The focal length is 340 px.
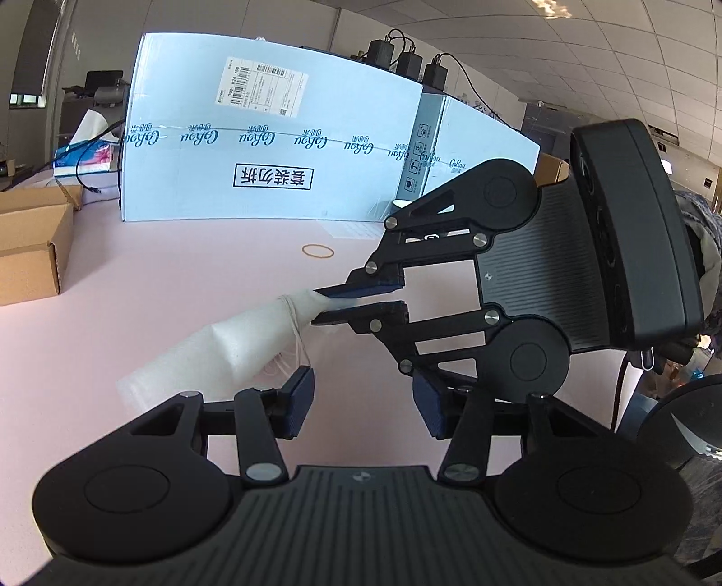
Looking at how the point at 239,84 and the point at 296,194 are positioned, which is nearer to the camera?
the point at 239,84

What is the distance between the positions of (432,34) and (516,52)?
1.215m

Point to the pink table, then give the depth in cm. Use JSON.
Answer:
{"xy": [158, 271], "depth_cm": 30.4}

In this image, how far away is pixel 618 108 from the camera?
11.105ft

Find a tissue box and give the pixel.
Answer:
(84, 156)

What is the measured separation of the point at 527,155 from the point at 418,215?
2.811ft

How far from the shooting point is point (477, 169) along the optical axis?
0.544 feet

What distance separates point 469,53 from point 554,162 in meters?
4.504

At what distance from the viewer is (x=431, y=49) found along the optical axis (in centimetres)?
419.4

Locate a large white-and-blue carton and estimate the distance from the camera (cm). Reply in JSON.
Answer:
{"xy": [271, 149], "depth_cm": 46.9}

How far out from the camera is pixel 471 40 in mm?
3464

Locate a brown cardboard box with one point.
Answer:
(27,244)

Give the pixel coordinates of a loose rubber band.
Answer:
(318, 250)

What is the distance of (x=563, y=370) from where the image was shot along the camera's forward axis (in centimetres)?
13.3

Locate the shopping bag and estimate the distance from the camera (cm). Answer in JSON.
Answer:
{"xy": [217, 352], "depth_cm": 15.1}

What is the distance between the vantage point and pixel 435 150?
62.6 cm

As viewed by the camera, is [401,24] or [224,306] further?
[401,24]

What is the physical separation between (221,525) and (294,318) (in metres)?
0.142

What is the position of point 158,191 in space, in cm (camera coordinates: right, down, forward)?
(-29.4, -14.8, 40.7)

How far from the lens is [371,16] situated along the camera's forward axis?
342.5cm

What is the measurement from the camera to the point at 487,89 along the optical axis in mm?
4961

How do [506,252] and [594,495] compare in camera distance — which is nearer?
[594,495]

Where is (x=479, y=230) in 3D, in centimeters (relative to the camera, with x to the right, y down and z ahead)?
(6.0, -3.2, 16.4)
